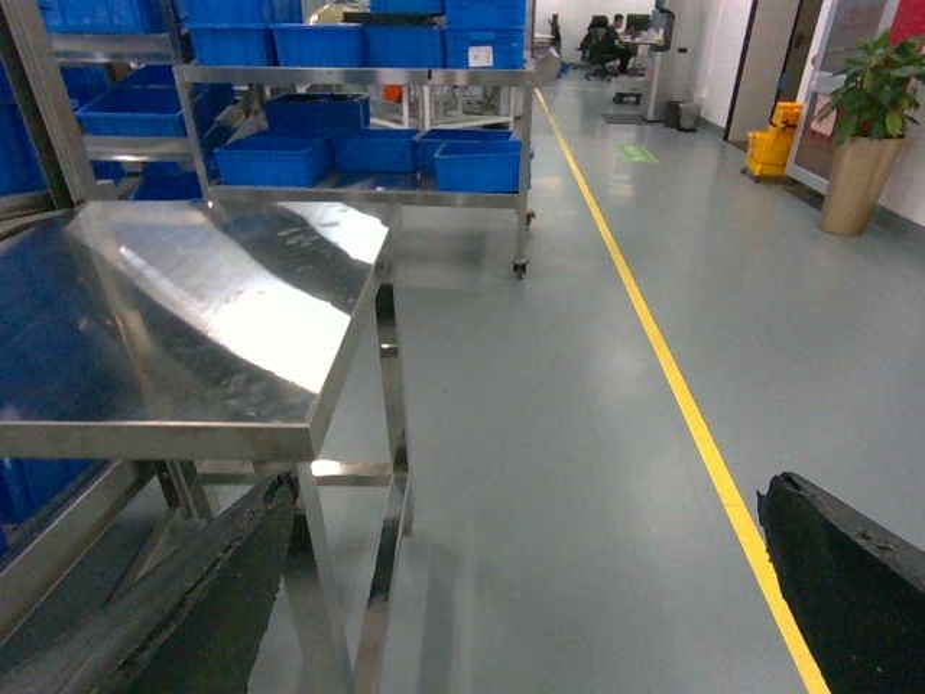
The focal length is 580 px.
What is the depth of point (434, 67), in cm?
243.0
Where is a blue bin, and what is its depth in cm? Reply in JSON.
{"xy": [304, 44], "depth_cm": 233.8}
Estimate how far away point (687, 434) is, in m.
1.734
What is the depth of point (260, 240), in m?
0.827
